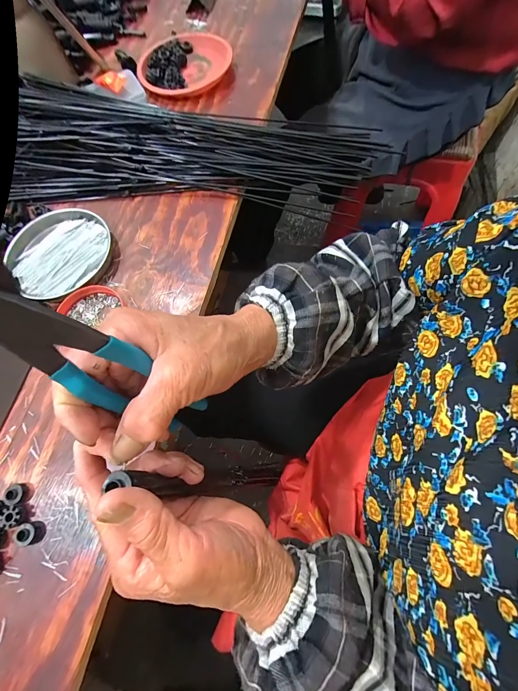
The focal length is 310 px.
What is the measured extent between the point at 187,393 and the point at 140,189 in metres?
0.38

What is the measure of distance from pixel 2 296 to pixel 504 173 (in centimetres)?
180.8

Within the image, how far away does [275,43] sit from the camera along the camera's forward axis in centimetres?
51.9

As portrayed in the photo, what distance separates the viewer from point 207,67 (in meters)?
0.52

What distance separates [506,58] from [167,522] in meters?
0.85

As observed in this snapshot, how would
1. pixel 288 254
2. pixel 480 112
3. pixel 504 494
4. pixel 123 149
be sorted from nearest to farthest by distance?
pixel 504 494 → pixel 123 149 → pixel 480 112 → pixel 288 254

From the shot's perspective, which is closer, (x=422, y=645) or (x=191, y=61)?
(x=422, y=645)

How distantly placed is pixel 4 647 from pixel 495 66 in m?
1.02

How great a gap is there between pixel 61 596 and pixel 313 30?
2222mm

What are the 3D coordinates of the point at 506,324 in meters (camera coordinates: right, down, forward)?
(0.147, -0.012, 0.183)

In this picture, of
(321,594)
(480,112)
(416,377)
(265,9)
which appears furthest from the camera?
(480,112)

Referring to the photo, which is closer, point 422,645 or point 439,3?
point 422,645

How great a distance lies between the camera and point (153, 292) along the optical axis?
14.65 inches

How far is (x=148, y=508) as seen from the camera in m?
0.16

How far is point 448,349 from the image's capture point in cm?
22.5

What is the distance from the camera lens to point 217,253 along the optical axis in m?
0.39

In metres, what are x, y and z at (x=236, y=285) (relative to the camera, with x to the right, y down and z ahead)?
(-0.095, -0.252, 1.291)

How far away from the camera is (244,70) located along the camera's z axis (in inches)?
20.30

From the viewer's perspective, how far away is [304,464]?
0.53 metres

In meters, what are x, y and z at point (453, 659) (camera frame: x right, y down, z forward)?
(0.103, 0.166, 0.163)

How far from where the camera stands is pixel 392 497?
0.25 meters

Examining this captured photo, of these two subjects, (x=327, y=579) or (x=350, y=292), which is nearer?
(x=327, y=579)

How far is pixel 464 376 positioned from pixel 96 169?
0.49 m
